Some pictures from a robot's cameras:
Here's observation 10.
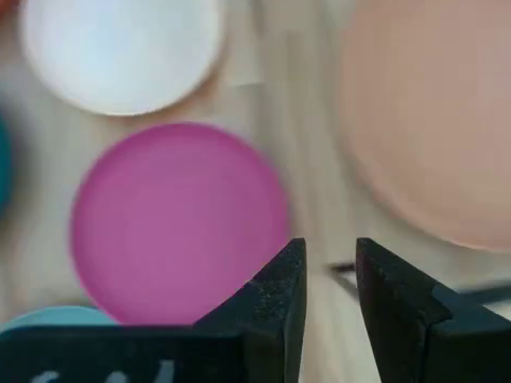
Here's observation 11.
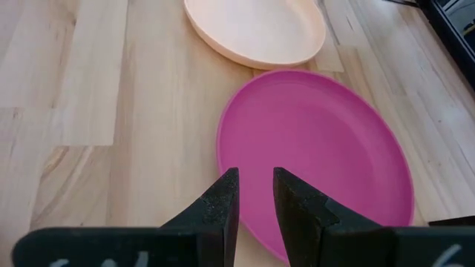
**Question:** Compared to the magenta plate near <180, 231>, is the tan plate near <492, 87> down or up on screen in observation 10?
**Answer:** Up

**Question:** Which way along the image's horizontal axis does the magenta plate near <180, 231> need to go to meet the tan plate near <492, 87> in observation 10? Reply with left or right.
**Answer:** Right

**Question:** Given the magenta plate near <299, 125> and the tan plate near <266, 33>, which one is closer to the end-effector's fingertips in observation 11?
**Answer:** The magenta plate

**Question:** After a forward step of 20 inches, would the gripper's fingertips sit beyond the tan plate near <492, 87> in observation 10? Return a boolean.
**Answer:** True

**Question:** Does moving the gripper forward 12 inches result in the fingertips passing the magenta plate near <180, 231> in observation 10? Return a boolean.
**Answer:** True

